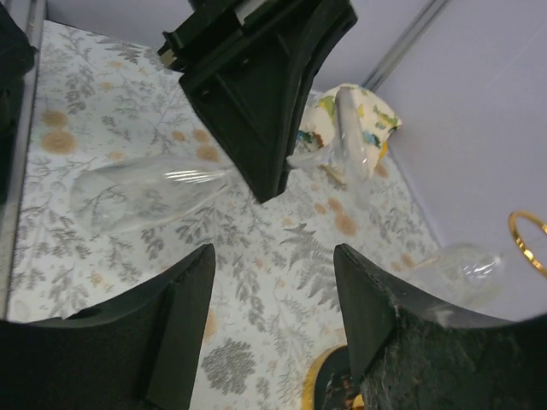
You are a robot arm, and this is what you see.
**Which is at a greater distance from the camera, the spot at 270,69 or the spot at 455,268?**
Comparing how far the spot at 270,69 and the spot at 455,268 are from the camera, the farther is the spot at 455,268.

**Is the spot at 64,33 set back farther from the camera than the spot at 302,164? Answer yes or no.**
yes

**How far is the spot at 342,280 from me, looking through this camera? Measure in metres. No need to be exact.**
The camera's distance to the spot at 342,280 comes out to 0.13 metres.

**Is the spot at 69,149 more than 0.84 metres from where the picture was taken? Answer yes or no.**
no

